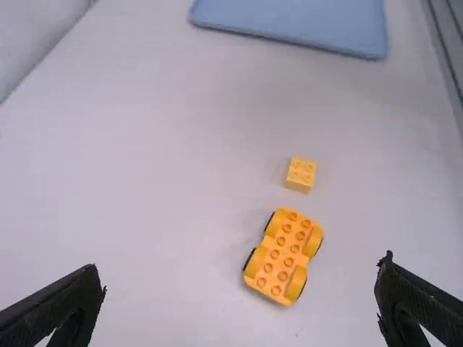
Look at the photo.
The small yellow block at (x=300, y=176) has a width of 0.03 m.
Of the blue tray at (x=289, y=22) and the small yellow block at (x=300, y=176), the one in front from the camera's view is the small yellow block.
